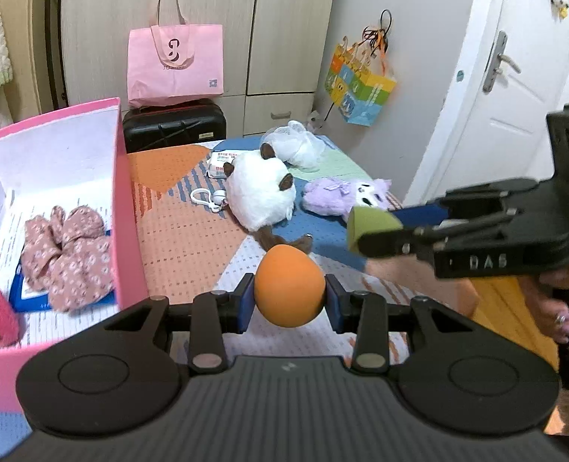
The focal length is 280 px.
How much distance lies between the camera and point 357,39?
82.2 centimetres

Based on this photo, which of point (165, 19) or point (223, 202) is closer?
point (223, 202)

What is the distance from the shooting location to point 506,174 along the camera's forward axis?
1001 mm

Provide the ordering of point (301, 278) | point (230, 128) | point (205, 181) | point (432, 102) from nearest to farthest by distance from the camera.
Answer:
point (301, 278), point (205, 181), point (432, 102), point (230, 128)

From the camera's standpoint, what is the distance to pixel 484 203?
0.172 m

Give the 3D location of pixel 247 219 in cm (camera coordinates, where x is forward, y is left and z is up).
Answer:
(27.0, 3.5, 1.1)

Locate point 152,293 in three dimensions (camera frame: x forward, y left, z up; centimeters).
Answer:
(21.7, 11.3, -5.5)

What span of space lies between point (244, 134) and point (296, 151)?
0.869 m

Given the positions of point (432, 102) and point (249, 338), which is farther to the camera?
point (432, 102)

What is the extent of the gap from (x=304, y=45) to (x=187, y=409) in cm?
122.9

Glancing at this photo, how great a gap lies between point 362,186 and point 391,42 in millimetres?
736

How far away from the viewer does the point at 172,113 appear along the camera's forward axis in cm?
77.3

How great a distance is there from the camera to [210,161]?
33.6cm

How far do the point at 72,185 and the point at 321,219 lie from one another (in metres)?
0.325

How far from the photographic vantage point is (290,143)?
0.359m

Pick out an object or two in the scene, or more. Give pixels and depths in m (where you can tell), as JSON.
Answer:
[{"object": "orange sponge", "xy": [290, 286], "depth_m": 0.128}, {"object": "patchwork cover", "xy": [180, 242], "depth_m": 0.264}, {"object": "purple plush", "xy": [336, 196], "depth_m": 0.304}, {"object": "white keyring", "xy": [206, 200]}, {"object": "tissue pack", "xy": [221, 164]}, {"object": "pink box", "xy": [129, 224]}]

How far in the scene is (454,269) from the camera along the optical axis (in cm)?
12.1

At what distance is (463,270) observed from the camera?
0.117m
